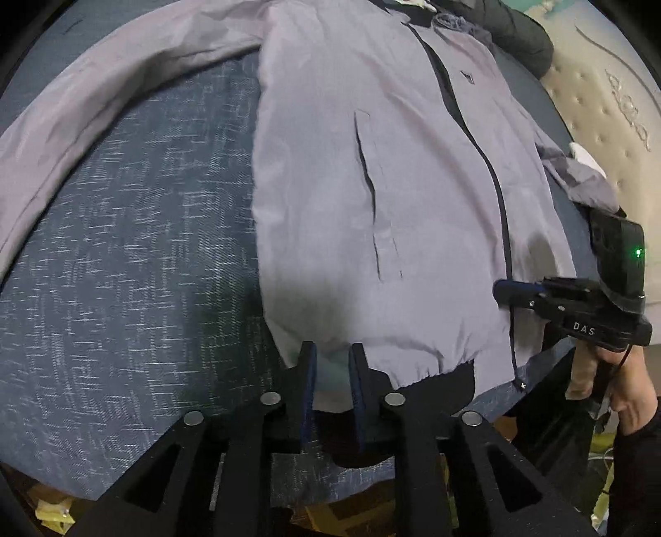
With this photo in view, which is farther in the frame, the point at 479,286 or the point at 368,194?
the point at 479,286

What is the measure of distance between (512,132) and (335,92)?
0.352 meters

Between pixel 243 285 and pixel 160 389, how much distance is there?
0.274 feet

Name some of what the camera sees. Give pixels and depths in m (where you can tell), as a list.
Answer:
- small dark chest logo [467,76]
- blue speckled bedcover [123,247]: 0.117 m
- jacket [372,186]: 0.171 m

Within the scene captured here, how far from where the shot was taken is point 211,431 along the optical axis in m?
0.064

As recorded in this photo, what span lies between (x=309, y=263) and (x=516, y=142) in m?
0.416

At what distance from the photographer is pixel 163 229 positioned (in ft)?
0.425

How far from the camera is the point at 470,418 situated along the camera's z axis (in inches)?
2.51

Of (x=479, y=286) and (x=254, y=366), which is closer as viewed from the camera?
(x=254, y=366)

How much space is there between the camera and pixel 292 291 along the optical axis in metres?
0.148

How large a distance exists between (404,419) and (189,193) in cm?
16.7

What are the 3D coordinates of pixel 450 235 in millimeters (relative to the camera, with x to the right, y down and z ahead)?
(99, -37, 194)

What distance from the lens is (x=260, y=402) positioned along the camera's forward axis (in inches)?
2.99

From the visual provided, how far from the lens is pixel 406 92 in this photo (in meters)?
0.199

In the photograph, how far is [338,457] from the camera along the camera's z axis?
0.470 ft

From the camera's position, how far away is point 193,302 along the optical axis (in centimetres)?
13.1

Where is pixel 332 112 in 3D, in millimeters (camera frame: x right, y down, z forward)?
(0, -130, 168)

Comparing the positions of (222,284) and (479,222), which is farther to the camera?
(479,222)
